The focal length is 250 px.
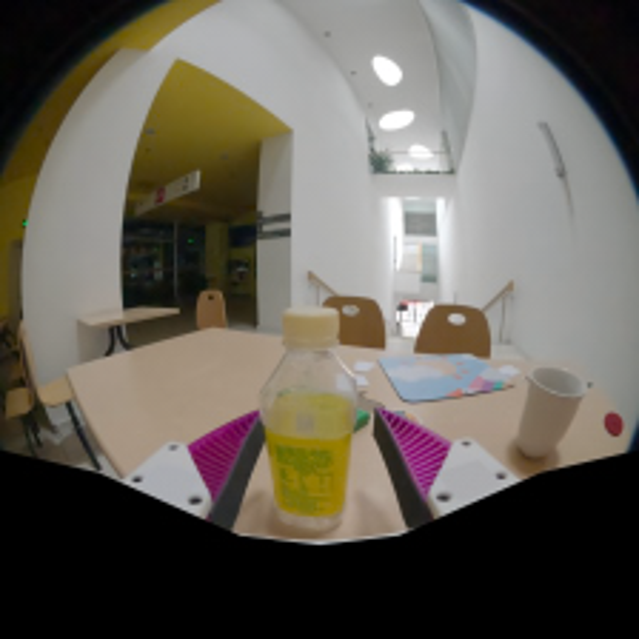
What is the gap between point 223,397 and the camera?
1.199 ft

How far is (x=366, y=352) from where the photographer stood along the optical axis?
0.614 m

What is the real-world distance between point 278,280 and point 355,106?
651.1cm

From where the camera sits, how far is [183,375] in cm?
43.7

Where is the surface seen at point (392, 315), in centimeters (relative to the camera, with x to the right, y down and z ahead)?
(246.4, -11.7, 828.3)

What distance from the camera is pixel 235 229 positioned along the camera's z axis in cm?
815.7

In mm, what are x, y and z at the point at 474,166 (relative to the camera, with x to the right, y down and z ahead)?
(3537, -3461, 4026)

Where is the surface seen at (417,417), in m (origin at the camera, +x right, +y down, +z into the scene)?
(0.138, 0.140, 0.314)

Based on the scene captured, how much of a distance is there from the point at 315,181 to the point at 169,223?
647.6 centimetres

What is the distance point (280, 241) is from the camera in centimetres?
360.2

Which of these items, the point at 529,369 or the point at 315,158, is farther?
the point at 315,158

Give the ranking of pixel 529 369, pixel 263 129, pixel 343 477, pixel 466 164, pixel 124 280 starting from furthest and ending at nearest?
pixel 124 280
pixel 466 164
pixel 263 129
pixel 529 369
pixel 343 477

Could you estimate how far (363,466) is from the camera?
0.742 feet

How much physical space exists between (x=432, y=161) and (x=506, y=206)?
18.284 feet

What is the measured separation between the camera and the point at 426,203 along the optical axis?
767.2 cm

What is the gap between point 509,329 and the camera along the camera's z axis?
312.8cm

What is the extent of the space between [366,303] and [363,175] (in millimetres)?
6775

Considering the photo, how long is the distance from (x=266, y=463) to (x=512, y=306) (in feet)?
13.617

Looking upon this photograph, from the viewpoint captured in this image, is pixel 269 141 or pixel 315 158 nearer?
pixel 269 141

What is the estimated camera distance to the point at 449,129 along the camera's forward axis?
17.769 ft

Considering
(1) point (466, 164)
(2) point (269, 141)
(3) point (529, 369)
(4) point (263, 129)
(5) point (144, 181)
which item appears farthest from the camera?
(1) point (466, 164)

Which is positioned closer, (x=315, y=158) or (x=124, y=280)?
(x=315, y=158)

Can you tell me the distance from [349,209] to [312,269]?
7.630ft
